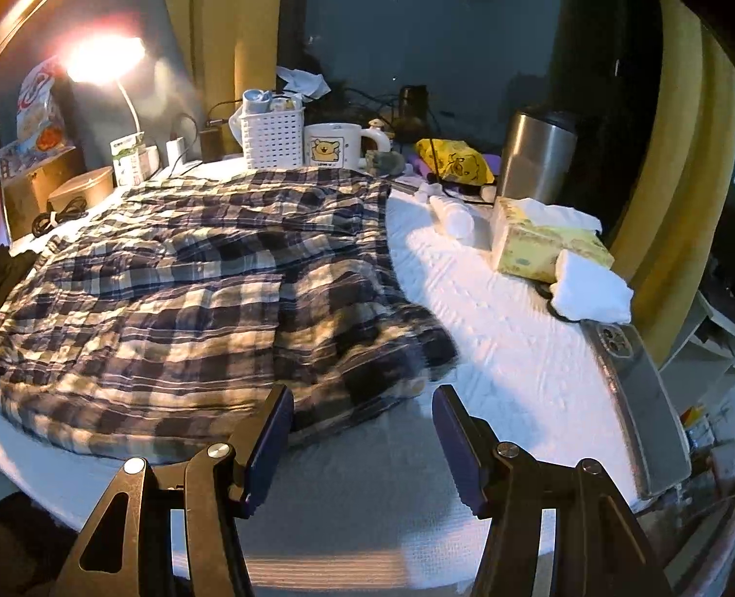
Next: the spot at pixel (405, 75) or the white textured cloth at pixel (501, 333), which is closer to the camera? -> white textured cloth at pixel (501, 333)
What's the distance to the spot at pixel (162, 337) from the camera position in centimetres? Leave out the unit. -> 16.4
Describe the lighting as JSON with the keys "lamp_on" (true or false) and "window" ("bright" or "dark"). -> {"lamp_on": true, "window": "dark"}
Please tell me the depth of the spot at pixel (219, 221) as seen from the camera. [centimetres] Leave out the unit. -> 26.2
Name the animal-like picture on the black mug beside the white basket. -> The mug is white; it shows a bear-like cartoon.
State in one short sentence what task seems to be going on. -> A plaid garment or cloth seems to be laid out for spreading or folding.
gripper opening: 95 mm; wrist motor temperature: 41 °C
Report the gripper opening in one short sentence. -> The gripper opening is 95 mm.
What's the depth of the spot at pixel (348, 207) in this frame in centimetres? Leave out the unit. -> 29.1
